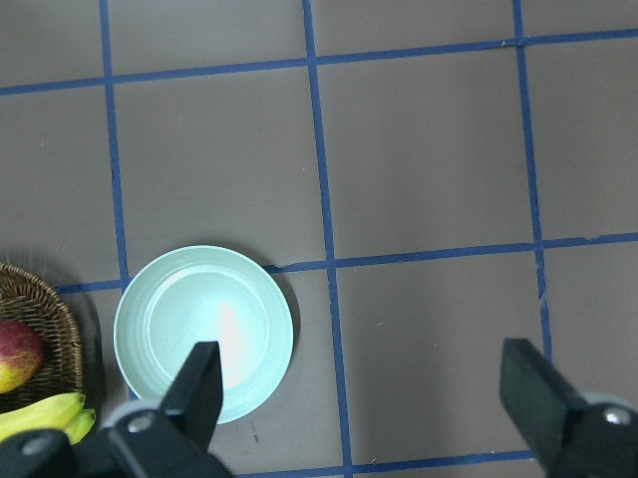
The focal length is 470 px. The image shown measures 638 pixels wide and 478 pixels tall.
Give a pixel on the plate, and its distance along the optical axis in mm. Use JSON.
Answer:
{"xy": [205, 334], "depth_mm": 529}

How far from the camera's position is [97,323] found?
53.5 centimetres

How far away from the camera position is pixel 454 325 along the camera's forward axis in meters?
0.534

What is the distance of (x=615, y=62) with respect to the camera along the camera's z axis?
53.8cm

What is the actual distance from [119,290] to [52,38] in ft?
1.002

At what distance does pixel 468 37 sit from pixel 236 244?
359mm

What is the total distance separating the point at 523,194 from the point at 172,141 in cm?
40.9

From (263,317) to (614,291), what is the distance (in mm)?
403

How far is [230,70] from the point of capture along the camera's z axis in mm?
540

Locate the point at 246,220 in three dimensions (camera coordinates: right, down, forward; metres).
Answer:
(-0.092, -0.020, 0.537)

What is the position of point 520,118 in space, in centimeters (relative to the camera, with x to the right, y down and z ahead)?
(22.4, -13.8, 53.7)

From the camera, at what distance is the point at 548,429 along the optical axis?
113 millimetres

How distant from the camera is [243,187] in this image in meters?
0.537

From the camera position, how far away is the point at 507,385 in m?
0.140

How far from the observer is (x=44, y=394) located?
0.522m
